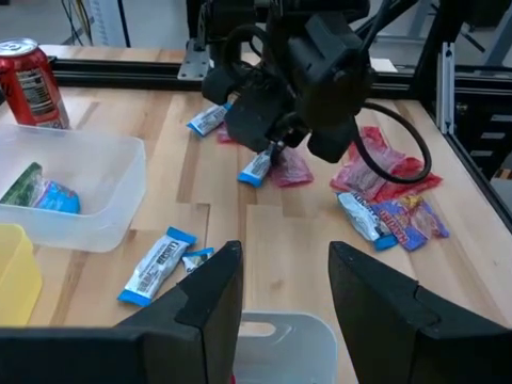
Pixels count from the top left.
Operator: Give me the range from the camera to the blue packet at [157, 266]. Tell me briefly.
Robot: Roughly 34.0cm.
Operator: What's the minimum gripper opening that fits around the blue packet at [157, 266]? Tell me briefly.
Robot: 3.1cm or so.
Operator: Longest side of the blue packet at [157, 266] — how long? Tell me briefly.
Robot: Probably 8.9cm.
